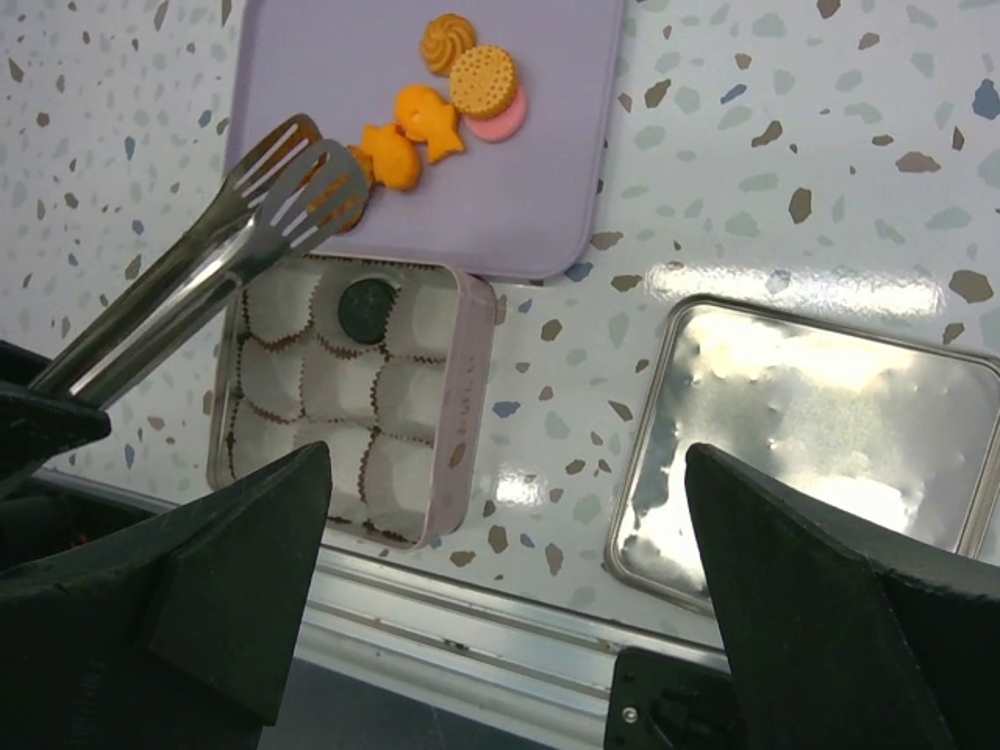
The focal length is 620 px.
Is the orange cookie at pixel (485, 74) positioned right of where the gripper is? True or false? -> false
If the robot picked up the lilac tray at pixel (505, 210), which way would it have to carry it in the image to reach the orange cookie at pixel (485, 74), down or up? -> up
